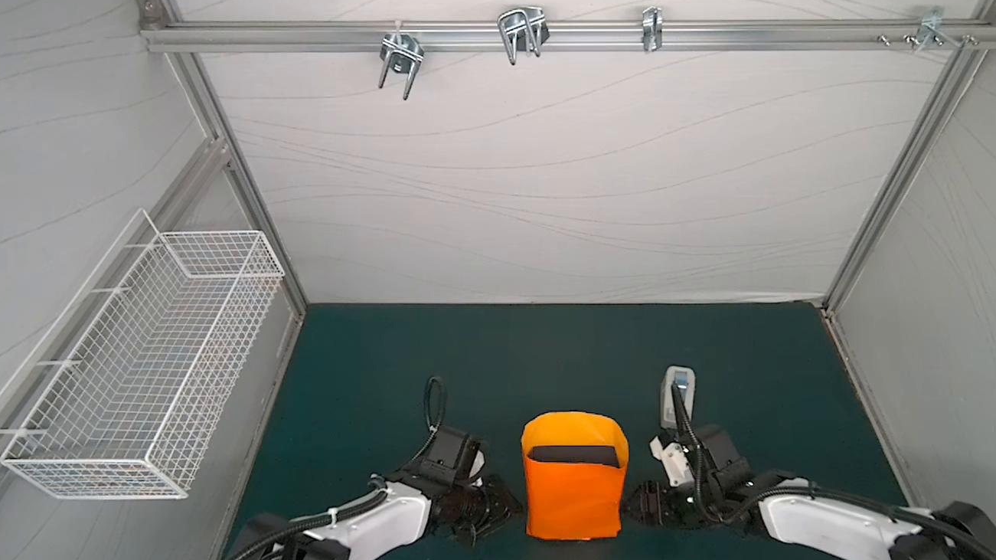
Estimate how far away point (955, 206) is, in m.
0.924
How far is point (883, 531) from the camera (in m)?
0.507
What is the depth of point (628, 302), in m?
1.281
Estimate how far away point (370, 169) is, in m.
1.017
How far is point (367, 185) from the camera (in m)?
1.044
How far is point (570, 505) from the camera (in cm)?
84.3
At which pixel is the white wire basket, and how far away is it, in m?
(131, 388), 0.703 m
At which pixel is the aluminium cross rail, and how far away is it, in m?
(971, 33), 0.808 m
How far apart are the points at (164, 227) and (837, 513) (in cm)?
93.0
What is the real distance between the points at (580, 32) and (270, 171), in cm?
61.0
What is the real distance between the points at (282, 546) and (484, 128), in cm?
74.3
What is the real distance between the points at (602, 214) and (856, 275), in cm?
56.6
